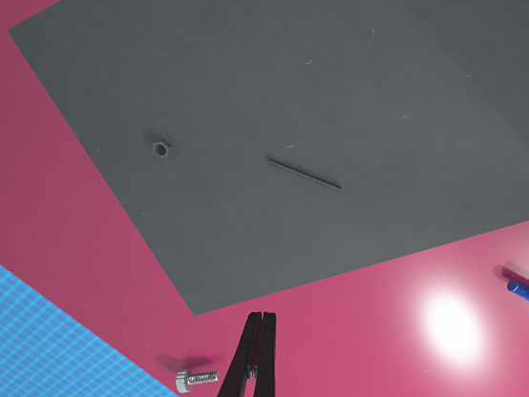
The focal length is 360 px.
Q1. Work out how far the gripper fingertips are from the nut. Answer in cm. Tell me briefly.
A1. 20.6 centimeters, roughly.

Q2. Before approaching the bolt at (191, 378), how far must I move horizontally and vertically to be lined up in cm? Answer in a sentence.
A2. The offset is 11.0 centimeters to the left and 23.6 centimeters down.

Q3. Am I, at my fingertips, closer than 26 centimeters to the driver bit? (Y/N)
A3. Y

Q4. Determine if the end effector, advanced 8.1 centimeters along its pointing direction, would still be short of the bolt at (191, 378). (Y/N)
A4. Y

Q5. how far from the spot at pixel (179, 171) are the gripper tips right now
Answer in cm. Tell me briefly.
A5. Looks like 20.1 centimeters.

